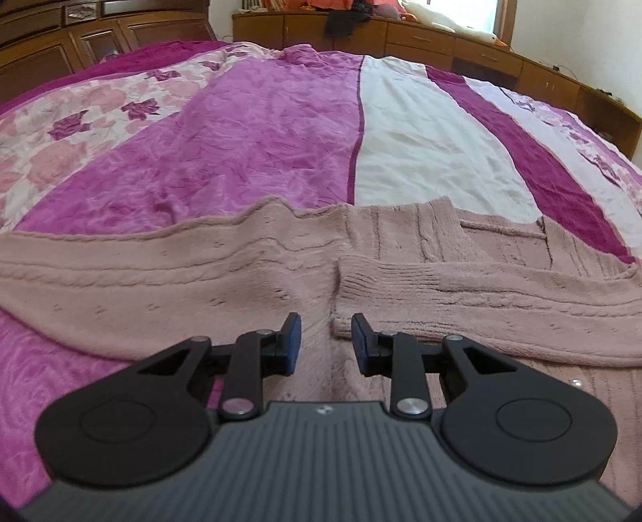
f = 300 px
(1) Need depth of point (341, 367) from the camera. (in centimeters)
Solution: about 16.9 centimetres
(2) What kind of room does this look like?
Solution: A bedroom
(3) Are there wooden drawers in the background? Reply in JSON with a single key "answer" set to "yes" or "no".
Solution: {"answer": "yes"}
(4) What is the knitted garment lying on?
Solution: A purple and white floral bedspread
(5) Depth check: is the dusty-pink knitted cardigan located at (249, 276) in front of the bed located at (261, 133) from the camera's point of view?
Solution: yes
